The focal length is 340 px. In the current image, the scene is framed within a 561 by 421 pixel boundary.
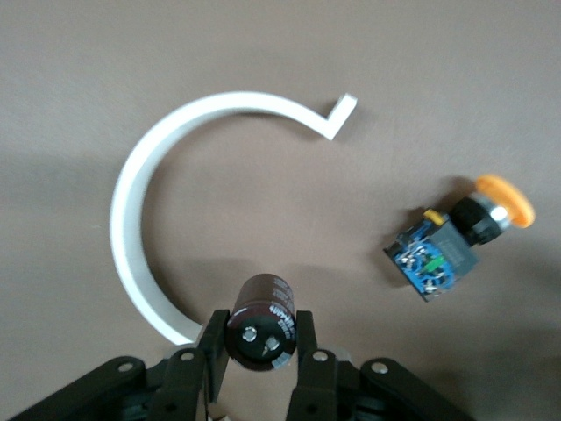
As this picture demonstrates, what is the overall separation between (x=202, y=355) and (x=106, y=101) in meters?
0.17

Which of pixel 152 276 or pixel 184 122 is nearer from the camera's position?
pixel 184 122

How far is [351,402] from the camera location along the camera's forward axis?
0.11 m

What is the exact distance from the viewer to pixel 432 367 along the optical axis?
0.23m

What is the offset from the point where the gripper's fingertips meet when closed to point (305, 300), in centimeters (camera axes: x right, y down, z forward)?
(2.5, -0.5, 6.0)

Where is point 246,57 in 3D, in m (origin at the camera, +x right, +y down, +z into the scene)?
(-0.022, -0.095, 0.205)

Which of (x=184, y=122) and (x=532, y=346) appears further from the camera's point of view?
(x=532, y=346)

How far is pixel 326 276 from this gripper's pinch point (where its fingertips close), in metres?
0.07

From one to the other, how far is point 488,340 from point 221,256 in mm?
189

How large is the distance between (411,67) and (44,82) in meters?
0.23

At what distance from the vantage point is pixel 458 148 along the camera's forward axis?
8.35 inches

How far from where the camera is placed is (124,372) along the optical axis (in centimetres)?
10.6

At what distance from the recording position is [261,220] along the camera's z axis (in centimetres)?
21.7

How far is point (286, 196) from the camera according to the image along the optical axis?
0.22 metres

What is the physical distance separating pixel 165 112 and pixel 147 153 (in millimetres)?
34

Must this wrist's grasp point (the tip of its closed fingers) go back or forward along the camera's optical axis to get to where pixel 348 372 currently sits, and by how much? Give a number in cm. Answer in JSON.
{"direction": "back", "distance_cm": 4.7}

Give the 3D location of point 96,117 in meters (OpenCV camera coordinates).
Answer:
(-0.116, -0.060, 0.209)

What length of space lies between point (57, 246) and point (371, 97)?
22.2 centimetres

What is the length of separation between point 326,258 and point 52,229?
0.18 m

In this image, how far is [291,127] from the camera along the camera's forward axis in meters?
0.21

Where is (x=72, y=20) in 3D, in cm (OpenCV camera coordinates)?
(-12.7, -11.6, 20.2)

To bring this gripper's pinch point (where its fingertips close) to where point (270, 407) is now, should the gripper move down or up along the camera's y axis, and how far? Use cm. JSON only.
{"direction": "down", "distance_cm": 7.2}

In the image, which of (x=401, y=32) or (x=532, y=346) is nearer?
(x=401, y=32)

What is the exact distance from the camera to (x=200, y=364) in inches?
4.45

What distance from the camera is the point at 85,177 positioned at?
21.4 cm
